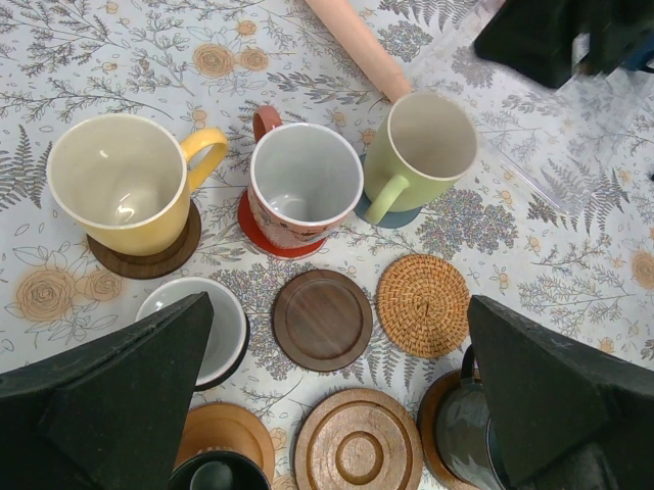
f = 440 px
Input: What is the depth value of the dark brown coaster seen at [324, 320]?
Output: Somewhere near 38.7 cm.
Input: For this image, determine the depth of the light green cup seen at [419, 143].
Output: About 41.6 cm from the camera.
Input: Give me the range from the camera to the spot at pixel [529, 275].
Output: Somewhere near 45.6 cm.
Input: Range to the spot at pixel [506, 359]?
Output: Depth: 11.2 cm.
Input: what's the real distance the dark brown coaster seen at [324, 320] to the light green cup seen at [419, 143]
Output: roughly 18.8 cm
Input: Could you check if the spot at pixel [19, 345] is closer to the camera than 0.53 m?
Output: yes
